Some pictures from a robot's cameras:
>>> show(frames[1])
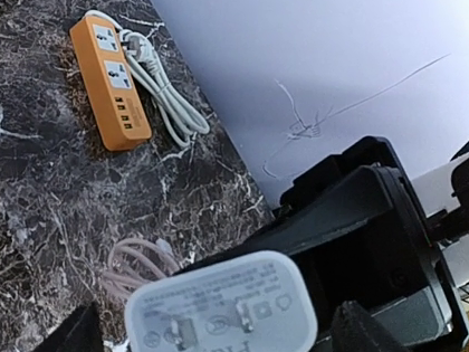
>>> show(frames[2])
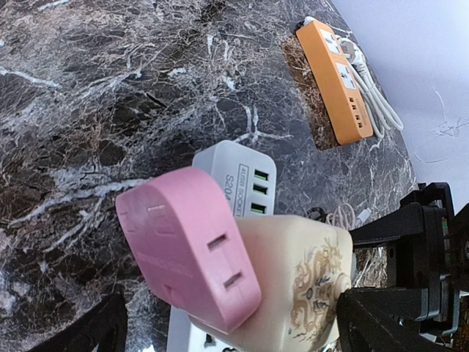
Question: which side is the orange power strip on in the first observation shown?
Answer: Left.

